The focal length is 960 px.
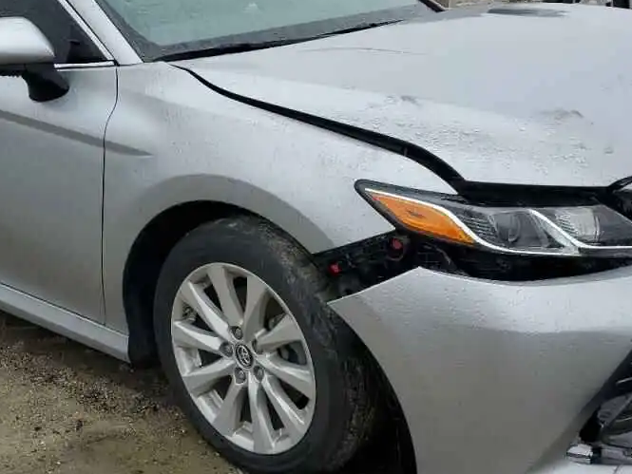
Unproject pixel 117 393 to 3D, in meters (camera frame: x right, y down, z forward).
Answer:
(-0.65, 0.51, 3.15)

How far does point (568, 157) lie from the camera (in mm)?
2131

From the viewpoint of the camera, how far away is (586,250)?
211cm

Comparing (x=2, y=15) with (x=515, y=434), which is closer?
(x=515, y=434)

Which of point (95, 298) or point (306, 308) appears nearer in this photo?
point (306, 308)

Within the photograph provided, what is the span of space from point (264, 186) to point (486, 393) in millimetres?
692

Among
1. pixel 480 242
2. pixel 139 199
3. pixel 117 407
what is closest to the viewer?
pixel 480 242

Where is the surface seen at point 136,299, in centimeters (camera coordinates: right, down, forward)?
(-52, 18, 276)

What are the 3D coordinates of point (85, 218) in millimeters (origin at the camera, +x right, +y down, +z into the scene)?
(-668, -52, 2738)

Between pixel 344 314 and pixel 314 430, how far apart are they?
14.6 inches

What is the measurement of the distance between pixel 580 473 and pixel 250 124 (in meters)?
1.10

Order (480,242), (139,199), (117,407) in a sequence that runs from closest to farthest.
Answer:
(480,242) → (139,199) → (117,407)

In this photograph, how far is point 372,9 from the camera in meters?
3.33

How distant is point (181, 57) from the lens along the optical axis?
8.80 ft

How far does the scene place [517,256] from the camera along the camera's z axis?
6.85 feet

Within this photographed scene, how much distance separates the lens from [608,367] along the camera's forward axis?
209cm

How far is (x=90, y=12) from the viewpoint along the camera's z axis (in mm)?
2726

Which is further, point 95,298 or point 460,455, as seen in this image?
point 95,298

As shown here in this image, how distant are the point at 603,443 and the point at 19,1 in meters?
2.05

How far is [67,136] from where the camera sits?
8.91ft

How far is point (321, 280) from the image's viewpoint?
2306mm

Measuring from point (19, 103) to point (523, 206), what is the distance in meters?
1.55

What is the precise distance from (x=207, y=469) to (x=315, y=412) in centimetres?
49
